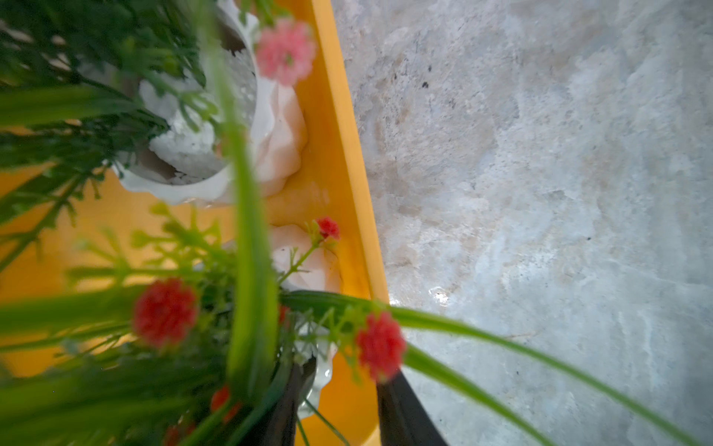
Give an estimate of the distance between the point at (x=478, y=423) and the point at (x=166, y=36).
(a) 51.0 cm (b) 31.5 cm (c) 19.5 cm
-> b
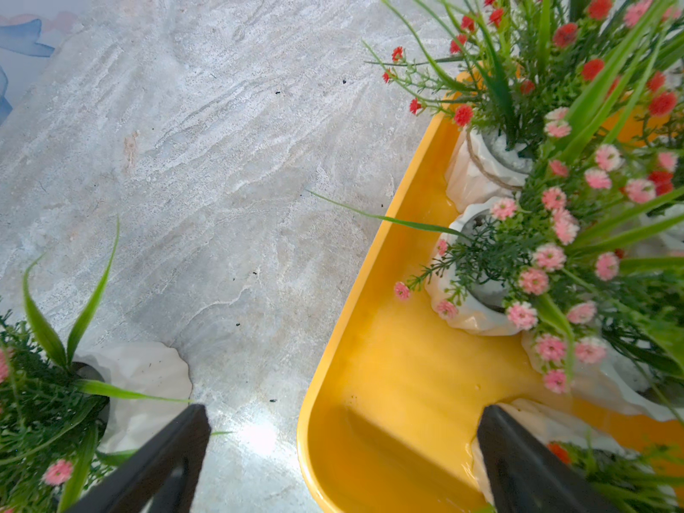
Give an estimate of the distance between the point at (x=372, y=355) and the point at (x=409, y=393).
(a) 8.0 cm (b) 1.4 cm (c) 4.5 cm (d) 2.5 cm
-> c
